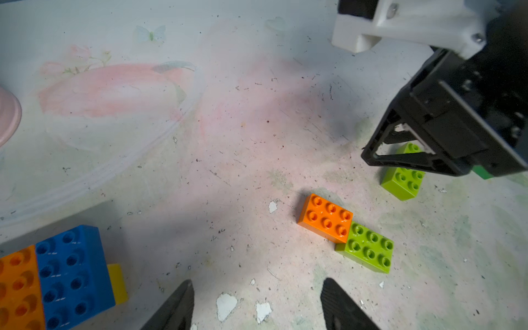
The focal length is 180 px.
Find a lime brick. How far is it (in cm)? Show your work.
Location: (367, 248)
Endpoints: (360, 263), (375, 232)
Apparent size = sqrt((375 - 360)^2 + (263 - 232)^2) = 34 px
Physical size ≈ 3.3 cm
Depth = focal length * physical size / apparent size = 180 * 3.3 / 34 = 17.5 cm
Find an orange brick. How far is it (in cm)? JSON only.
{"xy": [325, 218], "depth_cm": 18.8}
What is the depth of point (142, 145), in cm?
21.2
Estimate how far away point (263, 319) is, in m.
0.171
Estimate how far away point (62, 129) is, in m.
0.208
